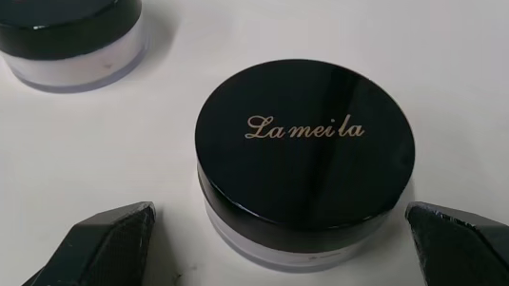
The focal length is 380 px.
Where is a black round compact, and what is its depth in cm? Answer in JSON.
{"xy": [305, 145], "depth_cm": 8.8}
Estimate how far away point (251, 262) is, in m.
0.106
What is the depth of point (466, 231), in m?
0.072
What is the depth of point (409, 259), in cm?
10.6
